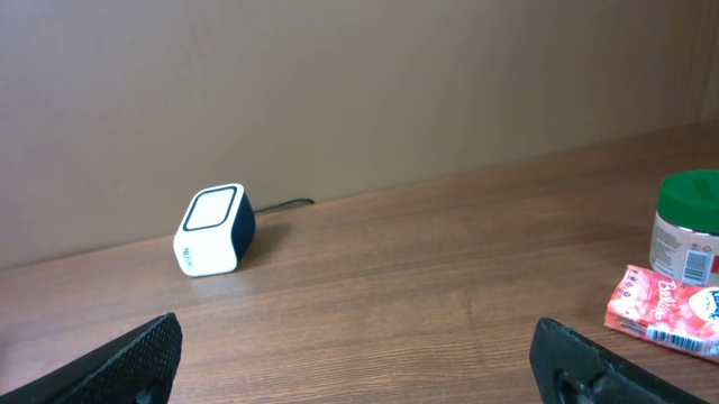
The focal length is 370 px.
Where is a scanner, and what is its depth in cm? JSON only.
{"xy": [211, 229], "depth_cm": 49.2}
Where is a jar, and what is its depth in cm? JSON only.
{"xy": [688, 229], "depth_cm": 27.6}
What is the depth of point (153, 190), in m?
0.642
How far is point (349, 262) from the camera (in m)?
0.457
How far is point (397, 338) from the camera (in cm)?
33.2
